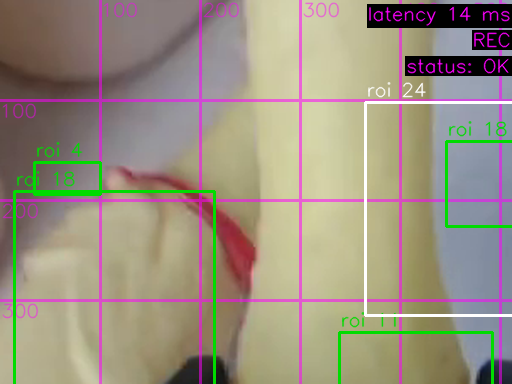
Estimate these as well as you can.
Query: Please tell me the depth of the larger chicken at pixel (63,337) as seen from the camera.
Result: 0.190 meters
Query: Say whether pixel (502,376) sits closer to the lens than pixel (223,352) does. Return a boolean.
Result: True
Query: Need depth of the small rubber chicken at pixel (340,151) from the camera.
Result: 0.106 meters
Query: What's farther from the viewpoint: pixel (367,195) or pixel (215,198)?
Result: Pixel (215,198)
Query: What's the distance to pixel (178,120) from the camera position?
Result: 0.313 meters
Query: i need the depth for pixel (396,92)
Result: 0.109 meters
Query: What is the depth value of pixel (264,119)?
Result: 0.113 meters
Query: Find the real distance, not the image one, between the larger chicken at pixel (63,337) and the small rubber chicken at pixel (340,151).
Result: 0.106 meters
